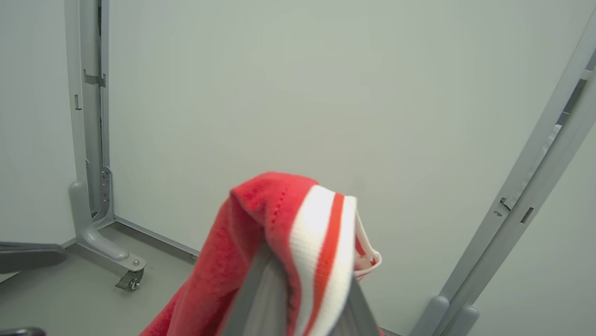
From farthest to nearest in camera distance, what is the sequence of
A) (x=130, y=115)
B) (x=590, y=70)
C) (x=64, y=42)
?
(x=130, y=115)
(x=64, y=42)
(x=590, y=70)

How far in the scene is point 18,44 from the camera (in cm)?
51.1

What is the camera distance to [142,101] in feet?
2.350

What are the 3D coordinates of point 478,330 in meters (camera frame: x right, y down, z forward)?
(0.408, 0.365, 0.565)

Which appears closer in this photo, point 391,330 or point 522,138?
point 522,138

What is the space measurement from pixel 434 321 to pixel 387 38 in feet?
2.034

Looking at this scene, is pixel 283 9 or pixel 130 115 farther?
pixel 130 115

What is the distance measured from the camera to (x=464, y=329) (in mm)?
562

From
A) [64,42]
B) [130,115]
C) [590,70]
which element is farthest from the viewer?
[130,115]

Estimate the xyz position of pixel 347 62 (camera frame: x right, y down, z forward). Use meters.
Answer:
(0.099, -0.211, 0.568)

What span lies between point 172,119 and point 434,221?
67.7 cm

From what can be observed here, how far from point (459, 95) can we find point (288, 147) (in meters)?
0.357

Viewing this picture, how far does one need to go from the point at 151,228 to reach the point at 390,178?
70.3 cm

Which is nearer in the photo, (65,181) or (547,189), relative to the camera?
(547,189)

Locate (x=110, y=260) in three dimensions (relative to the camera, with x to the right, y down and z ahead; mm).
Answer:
(-541, 265, 728)

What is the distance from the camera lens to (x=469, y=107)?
528 millimetres

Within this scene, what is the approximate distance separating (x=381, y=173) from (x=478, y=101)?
0.221m

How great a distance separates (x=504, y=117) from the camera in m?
0.516

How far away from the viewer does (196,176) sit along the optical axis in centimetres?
71.8

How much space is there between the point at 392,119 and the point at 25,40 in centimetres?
75.3

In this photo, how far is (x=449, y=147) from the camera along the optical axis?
54.8 centimetres

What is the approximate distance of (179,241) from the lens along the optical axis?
777 mm

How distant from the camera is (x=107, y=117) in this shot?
75.4cm
